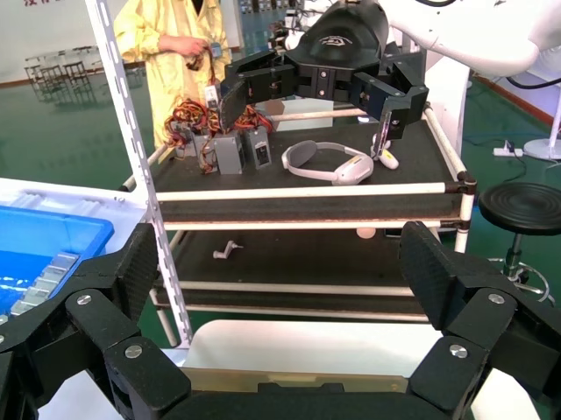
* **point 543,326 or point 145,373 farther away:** point 543,326
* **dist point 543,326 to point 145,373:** 9.8 centimeters
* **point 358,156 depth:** 123.5 centimeters
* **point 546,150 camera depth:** 296.2 centimeters
